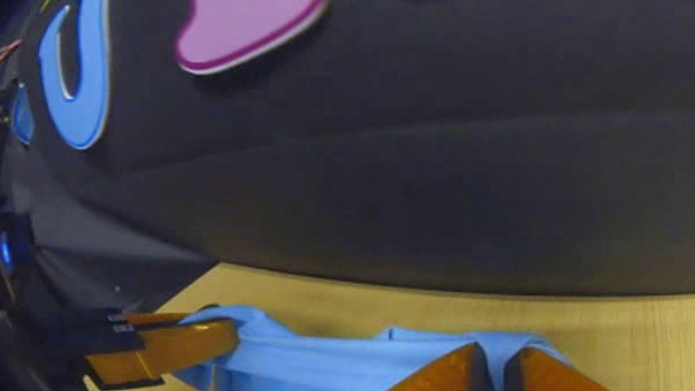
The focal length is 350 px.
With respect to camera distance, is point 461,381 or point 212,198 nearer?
point 461,381

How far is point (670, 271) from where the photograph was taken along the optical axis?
0.193m

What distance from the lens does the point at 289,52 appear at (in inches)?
7.33

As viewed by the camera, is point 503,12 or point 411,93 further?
point 411,93

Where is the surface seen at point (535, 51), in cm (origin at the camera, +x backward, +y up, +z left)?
(-13.3, 8.0, -8.0)

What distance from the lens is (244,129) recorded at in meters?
0.269

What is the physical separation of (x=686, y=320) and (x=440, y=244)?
0.848 ft

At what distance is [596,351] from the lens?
8.59 inches

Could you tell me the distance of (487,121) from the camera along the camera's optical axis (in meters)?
0.177

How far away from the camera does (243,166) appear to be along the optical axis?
0.316 meters

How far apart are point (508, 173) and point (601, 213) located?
0.074m

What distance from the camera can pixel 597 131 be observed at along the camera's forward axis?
14.7 cm

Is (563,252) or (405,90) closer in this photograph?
(405,90)

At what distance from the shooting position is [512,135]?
0.176 meters

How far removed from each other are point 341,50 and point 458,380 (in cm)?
18.4

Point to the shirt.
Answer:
[296, 385]

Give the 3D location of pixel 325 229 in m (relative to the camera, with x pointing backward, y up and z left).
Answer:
(-0.345, -0.037, 0.023)

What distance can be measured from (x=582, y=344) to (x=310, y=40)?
346mm
